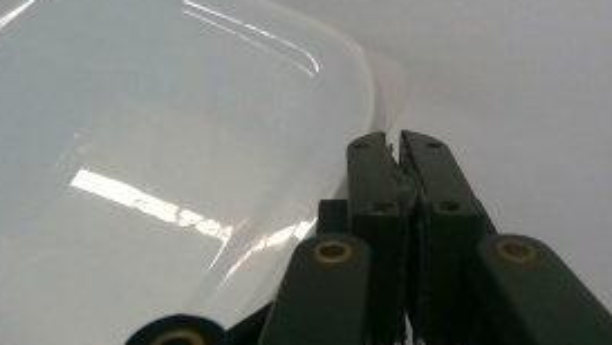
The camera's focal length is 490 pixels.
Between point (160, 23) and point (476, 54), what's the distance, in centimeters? 13.2 centimeters
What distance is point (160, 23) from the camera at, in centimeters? 20.8 centimeters
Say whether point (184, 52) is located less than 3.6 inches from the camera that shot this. no
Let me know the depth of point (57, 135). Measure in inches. 7.7 inches
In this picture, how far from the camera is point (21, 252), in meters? 0.177 meters
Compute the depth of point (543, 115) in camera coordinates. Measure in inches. 6.8 inches
